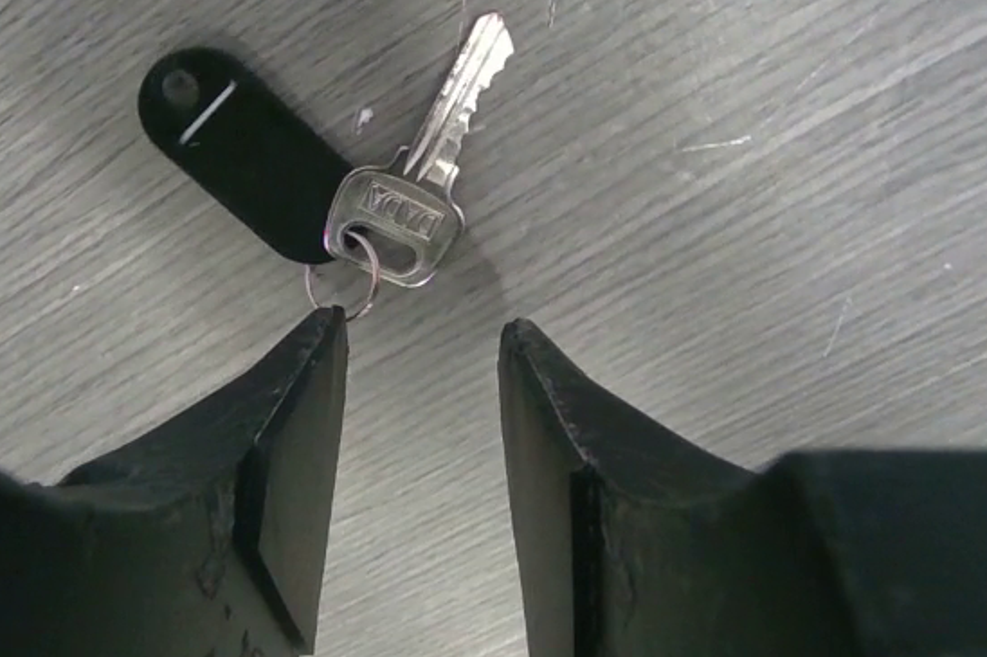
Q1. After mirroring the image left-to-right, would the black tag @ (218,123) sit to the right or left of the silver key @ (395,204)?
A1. right

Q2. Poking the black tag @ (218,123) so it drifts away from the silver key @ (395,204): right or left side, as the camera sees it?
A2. right

